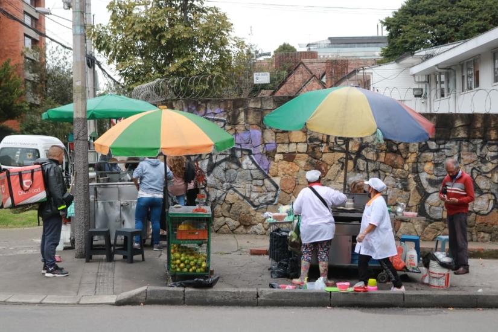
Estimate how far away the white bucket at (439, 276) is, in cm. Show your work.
Edges: (436, 261), (436, 288)
Actual size ~ 35.8 cm
Apparent size = 288 - 261 = 27 px
Focal length ~ 540 px
Distance = focal length * actual size / apparent size = 540 * 35.8 / 27 = 716.0 cm
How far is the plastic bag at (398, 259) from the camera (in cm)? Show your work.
Edges: (398, 246), (401, 270)
Actual size ~ 32.7 cm
Apparent size = sqrt((401 - 398)**2 + (270 - 246)**2) = 24 px
Distance = focal length * actual size / apparent size = 540 * 32.7 / 24 = 735.8 cm
